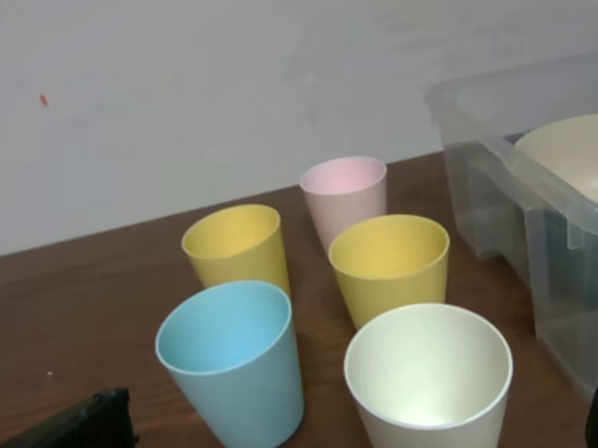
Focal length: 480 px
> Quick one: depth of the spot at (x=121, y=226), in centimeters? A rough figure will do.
Around 63 centimeters
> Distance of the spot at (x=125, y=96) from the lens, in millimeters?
Around 561 millimeters
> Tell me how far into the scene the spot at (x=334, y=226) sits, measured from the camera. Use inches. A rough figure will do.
Around 16 inches
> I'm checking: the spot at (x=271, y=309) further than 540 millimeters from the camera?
No
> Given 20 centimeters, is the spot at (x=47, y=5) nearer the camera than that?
No
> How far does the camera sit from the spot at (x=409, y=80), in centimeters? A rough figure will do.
Around 57 centimeters
